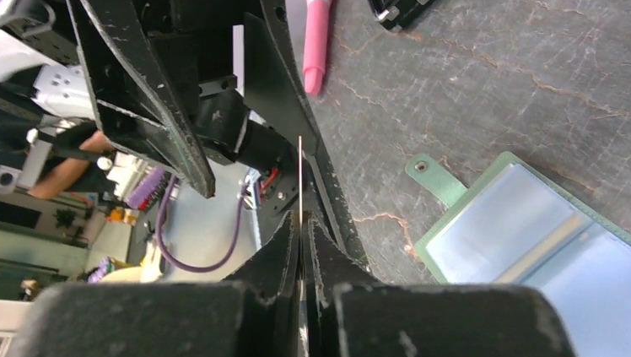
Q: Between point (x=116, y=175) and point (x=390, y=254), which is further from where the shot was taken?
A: Point (x=116, y=175)
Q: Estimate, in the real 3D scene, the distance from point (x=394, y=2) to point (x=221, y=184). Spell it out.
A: Forty-four centimetres
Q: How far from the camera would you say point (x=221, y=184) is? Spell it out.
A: Sixty-eight centimetres
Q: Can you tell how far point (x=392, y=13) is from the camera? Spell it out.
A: Thirty-nine centimetres
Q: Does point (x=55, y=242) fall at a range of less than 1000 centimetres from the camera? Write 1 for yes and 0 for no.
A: 1
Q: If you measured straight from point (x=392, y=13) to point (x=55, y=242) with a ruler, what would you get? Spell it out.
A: Four hundred ninety-three centimetres
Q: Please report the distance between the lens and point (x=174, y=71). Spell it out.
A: Twenty centimetres
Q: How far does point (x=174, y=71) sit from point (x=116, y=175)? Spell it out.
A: One hundred thirty-two centimetres
